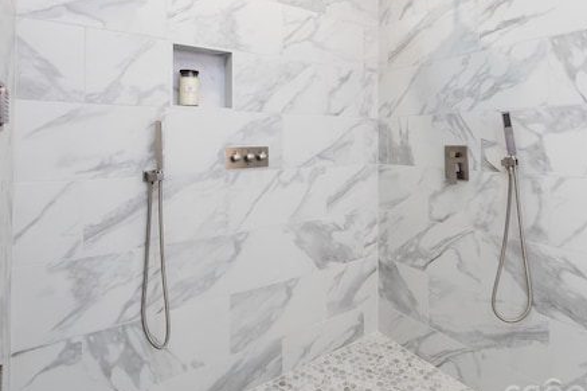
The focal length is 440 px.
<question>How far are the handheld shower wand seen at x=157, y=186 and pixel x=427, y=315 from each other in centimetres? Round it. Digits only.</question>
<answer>136</answer>
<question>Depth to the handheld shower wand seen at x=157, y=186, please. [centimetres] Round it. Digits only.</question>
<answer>165</answer>
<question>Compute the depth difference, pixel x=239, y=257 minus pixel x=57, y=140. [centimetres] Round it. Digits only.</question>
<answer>37</answer>
